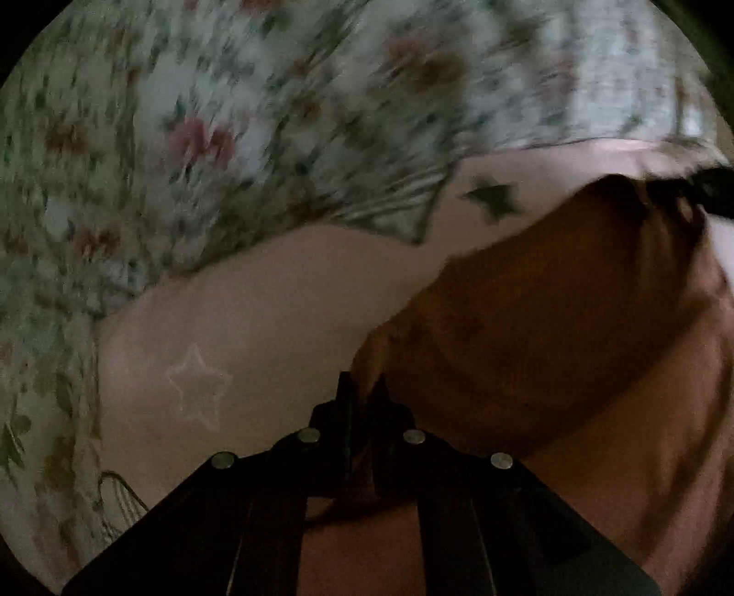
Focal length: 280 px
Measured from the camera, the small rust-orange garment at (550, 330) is 4.8 inches away.
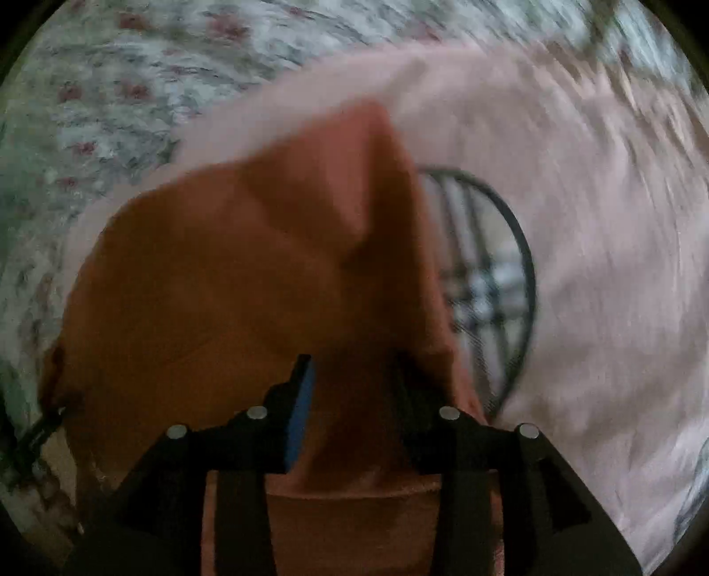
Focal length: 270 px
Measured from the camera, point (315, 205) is 5.6 inches away.
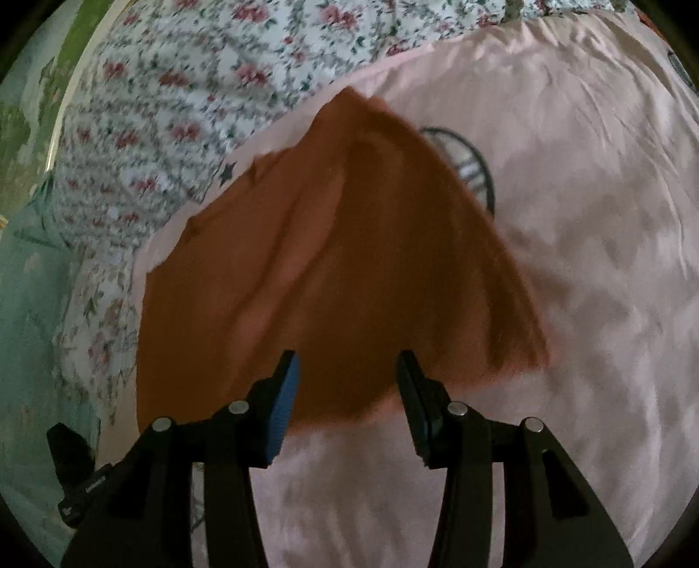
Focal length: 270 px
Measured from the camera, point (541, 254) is 4.7 inches away.
